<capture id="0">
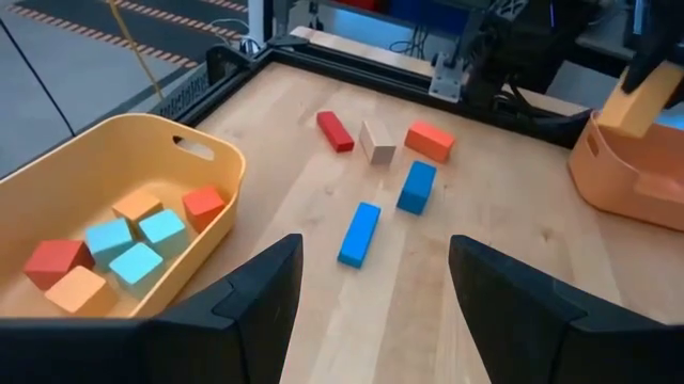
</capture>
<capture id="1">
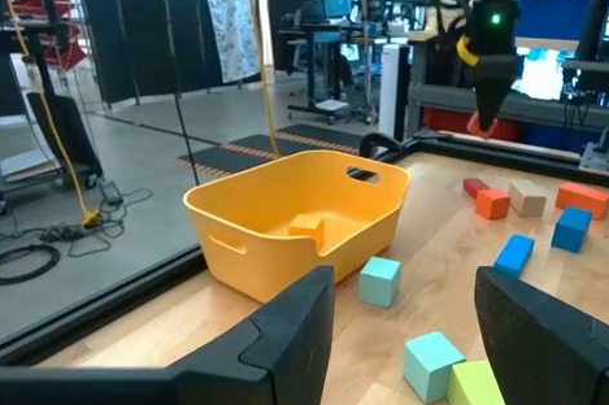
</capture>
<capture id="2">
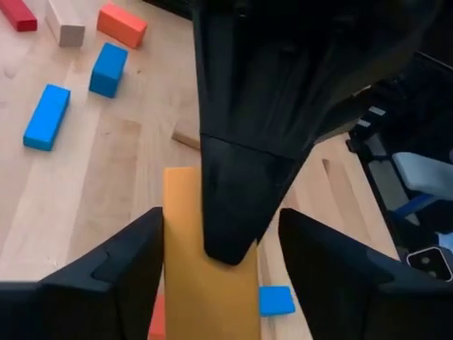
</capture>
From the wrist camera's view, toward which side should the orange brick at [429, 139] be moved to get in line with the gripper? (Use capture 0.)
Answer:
Left
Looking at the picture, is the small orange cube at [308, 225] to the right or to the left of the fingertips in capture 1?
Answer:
Left
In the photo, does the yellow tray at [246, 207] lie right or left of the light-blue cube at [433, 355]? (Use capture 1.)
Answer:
Left
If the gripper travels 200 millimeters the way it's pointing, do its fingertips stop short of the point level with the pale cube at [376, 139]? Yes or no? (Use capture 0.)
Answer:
Yes
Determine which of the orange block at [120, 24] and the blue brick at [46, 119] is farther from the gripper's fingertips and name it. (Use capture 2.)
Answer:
The orange block
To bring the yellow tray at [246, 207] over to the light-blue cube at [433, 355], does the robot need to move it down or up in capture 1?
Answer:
Down
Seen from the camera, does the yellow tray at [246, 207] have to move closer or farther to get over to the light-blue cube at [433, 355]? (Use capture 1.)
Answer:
Closer
